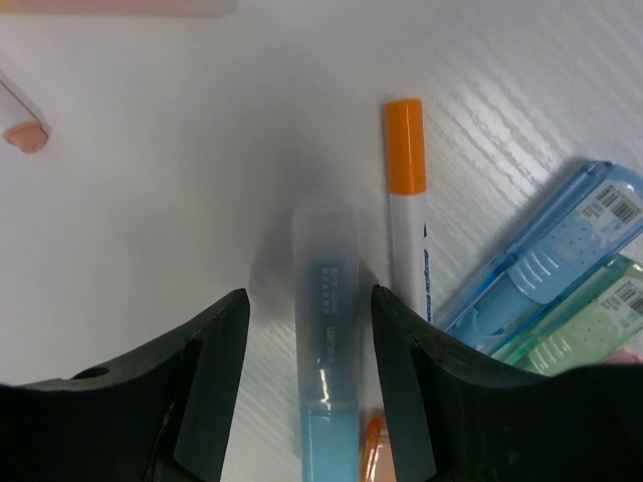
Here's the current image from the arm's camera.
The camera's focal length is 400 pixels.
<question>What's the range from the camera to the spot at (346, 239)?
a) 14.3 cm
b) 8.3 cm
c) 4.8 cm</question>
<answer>a)</answer>
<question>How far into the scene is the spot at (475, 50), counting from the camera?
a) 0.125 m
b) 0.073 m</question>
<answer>a)</answer>
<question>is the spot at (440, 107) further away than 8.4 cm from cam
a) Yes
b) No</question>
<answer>a)</answer>
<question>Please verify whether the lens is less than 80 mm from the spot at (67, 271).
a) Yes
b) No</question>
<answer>b)</answer>
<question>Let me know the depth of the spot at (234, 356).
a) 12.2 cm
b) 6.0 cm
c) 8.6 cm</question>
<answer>a)</answer>
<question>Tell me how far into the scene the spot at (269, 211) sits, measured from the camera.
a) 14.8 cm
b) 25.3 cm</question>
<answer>a)</answer>
